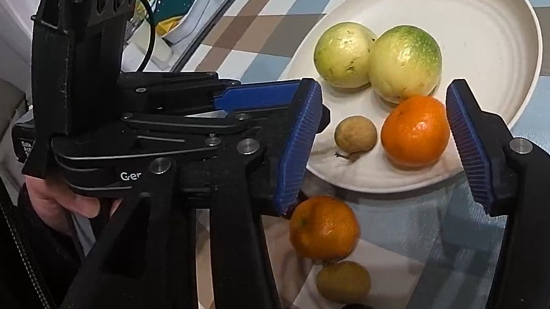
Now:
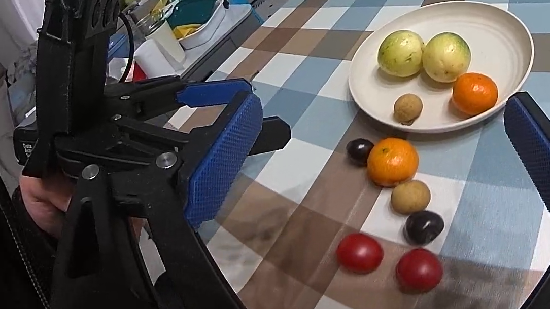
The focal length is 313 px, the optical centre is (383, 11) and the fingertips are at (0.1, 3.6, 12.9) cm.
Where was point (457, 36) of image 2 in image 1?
[419, 31]
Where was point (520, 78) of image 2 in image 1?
[526, 87]
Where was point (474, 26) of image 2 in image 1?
out of view
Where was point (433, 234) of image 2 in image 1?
out of view
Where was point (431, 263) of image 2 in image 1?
out of view
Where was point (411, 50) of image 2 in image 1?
[352, 55]
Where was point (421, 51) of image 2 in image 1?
[368, 57]
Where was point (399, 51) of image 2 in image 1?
[335, 57]
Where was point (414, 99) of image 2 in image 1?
[363, 123]
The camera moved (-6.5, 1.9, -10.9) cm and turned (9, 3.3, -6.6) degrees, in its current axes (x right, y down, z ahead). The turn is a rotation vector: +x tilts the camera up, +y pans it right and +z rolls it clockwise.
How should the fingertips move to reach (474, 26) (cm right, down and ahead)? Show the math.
Match in image 1: out of view, so can't triangulate
Depth ~ 36.6 cm
Right of the camera ~ 10.9 cm
Down from the camera ~ 1.8 cm
Offset = (right, down, depth) - fingertips = (10.9, 1.8, 36.6) - (0.1, 3.6, 12.9) = (10.8, -1.8, 23.7) cm
Would the fingertips close on that exact spot? no
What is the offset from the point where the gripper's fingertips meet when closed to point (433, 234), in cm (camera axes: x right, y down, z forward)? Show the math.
Match in image 1: out of view, so can't triangulate
Depth ~ 17.0 cm
Right of the camera ~ 3.4 cm
Down from the camera ~ 15.1 cm
Offset = (right, down, depth) - fingertips = (3.4, 15.1, 17.0) - (0.1, 3.6, 12.9) = (3.3, 11.5, 4.1) cm
Would the fingertips close on that exact spot? no
